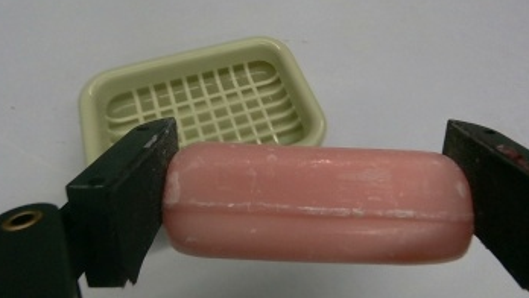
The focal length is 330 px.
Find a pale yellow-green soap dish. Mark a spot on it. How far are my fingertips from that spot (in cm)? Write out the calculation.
Where the fingertips would meet: pixel (304, 139), depth ≈ 11.4 cm
Pale yellow-green soap dish: pixel (202, 98), depth ≈ 19.8 cm
Ahead = object depth - fingertip depth = 19.8 - 11.4 = 8.4 cm
Right of the fingertips ≈ -5.4 cm
Down from the fingertips ≈ -1.9 cm
Distance = √(ahead² + right² + down²) = √(8.4² + (-5.4)² + (-1.9)²) = 10.2 cm
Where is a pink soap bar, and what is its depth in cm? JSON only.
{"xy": [316, 202], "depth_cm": 7.6}
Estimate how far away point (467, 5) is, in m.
0.290
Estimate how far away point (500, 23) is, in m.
0.281
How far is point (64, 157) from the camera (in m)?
0.189
